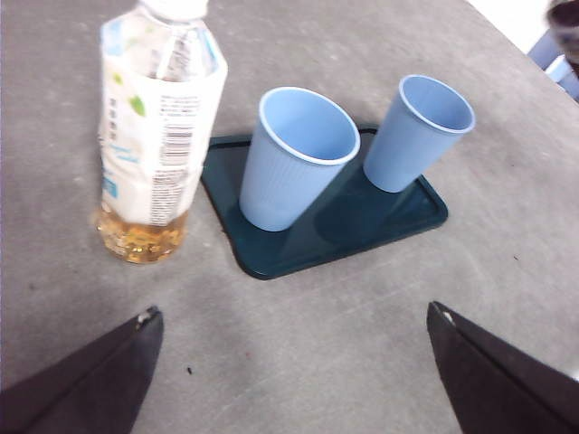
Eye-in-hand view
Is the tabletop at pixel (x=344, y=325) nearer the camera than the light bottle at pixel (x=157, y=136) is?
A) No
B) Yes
A
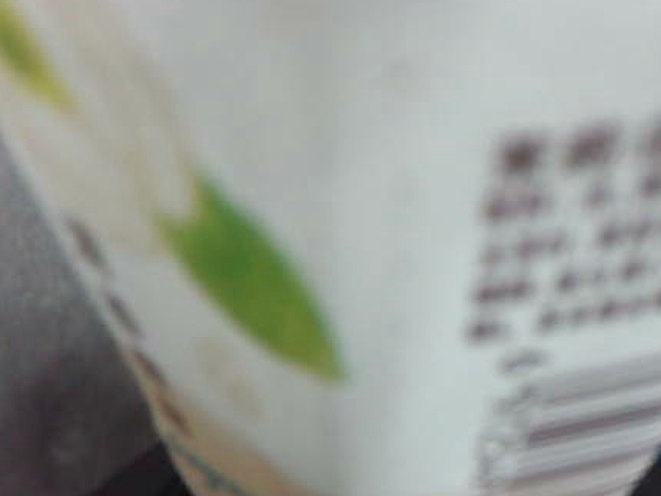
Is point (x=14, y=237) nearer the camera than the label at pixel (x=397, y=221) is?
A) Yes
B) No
B
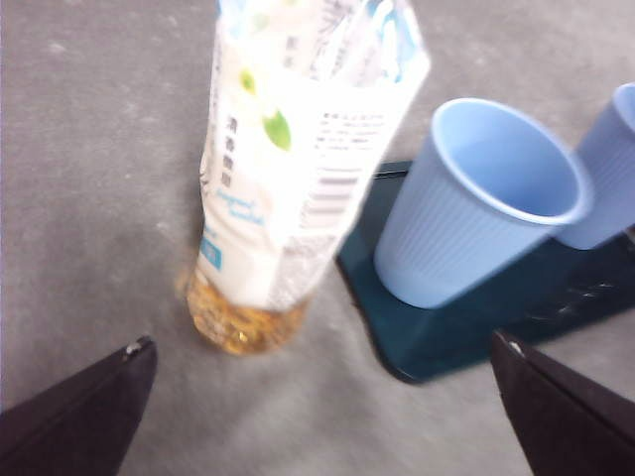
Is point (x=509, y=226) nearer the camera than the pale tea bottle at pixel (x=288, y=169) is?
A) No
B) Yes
A
